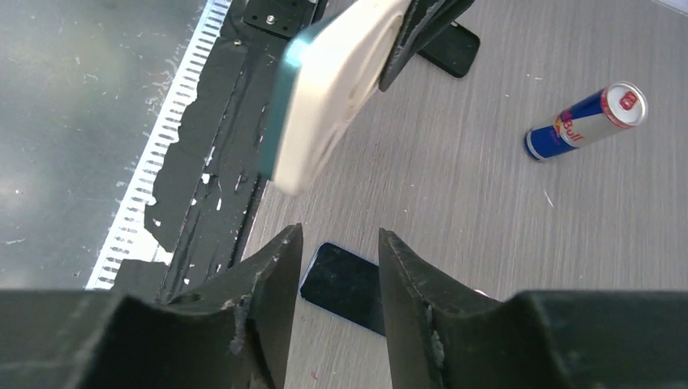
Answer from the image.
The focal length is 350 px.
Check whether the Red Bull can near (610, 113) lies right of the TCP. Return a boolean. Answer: True
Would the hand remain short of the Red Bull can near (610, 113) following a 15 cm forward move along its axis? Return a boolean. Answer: True
